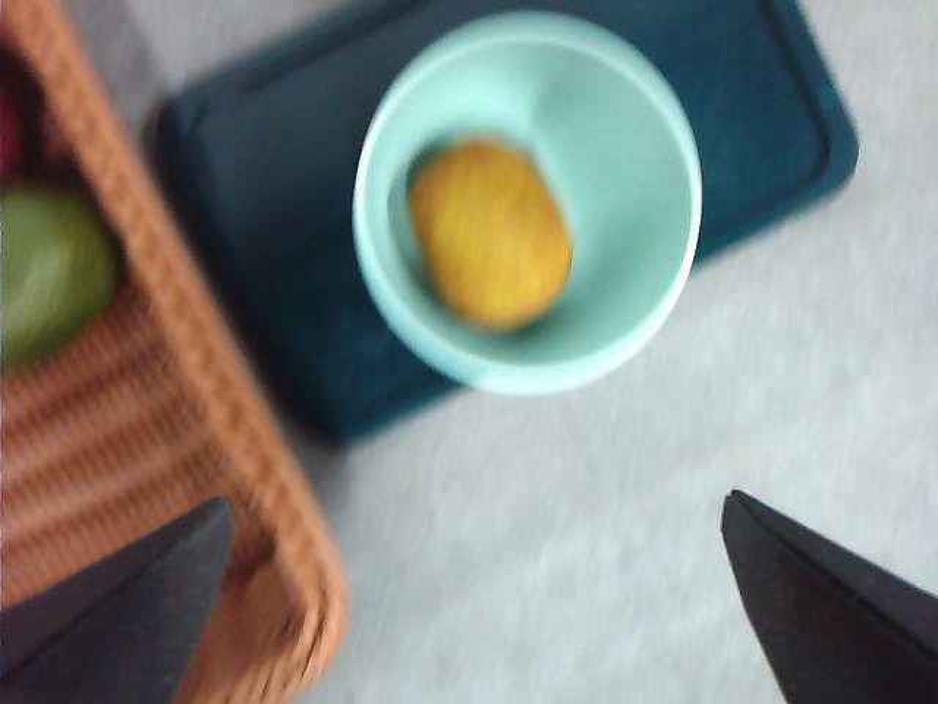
The brownish-orange fruit at column 491, row 233: nearer than 30cm to the end effector's fingertips?
Yes
How far is the mint-green bowl at column 630, row 147 from where the fingertips are? [cm] Leave out the unit.
18.1
